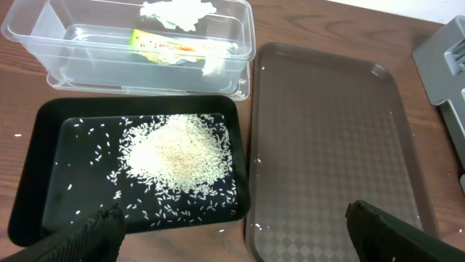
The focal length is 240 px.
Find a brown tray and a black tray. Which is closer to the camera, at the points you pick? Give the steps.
Brown tray: pixel (333, 155), depth ≈ 39.8 cm
Black tray: pixel (59, 167), depth ≈ 31.8 cm
Compare the depths: 31.8 < 39.8
Answer: black tray
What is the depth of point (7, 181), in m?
0.303
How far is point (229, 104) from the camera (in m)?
0.373
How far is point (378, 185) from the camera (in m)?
0.388
